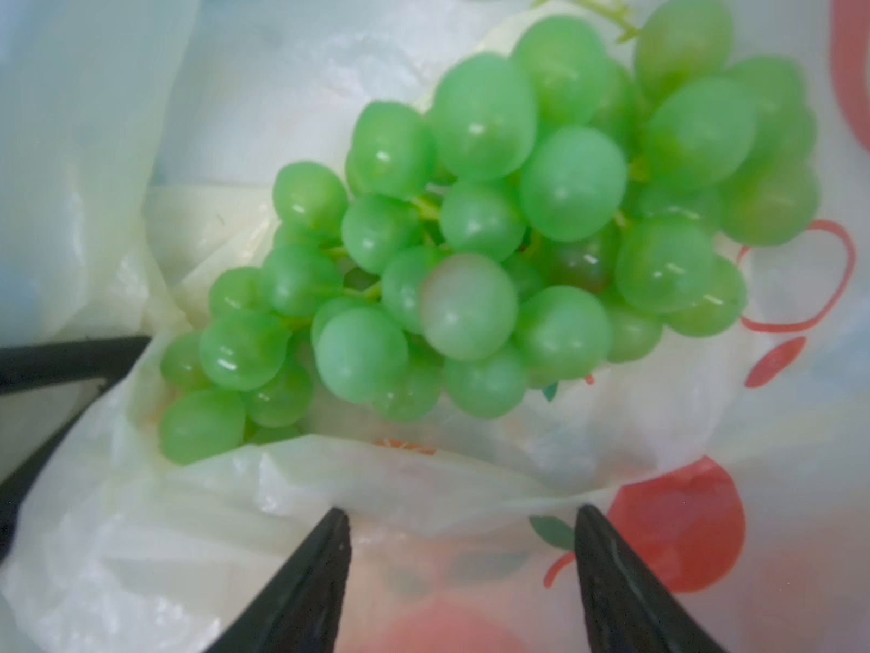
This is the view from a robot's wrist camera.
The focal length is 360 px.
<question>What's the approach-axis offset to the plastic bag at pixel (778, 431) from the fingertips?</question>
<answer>Roughly 22 mm.</answer>
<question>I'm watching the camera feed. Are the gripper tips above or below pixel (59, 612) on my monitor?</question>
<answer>Above.</answer>
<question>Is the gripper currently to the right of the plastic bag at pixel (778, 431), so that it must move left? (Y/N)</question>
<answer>N.</answer>
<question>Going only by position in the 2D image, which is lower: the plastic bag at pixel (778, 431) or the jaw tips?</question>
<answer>The jaw tips.</answer>
